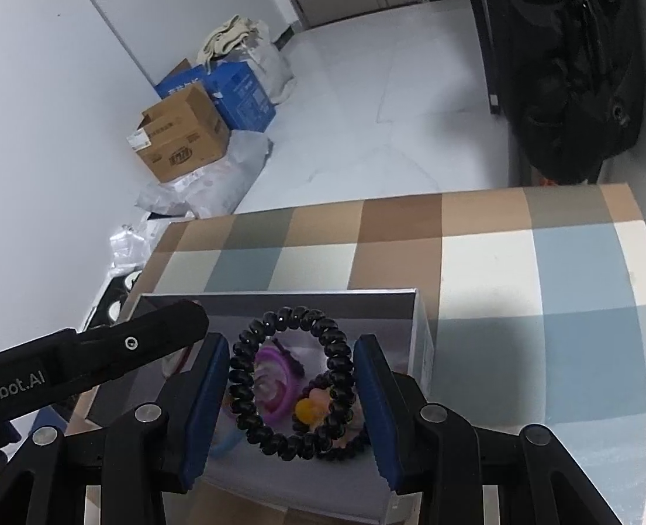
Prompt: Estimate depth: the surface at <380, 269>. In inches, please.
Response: Roughly 9.6 in.

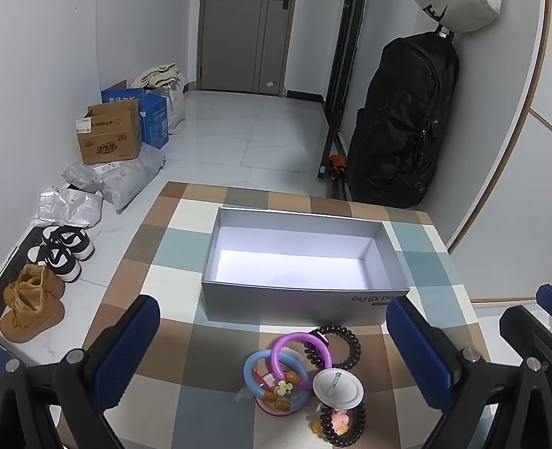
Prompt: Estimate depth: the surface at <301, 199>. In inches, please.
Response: Roughly 15.9 in.

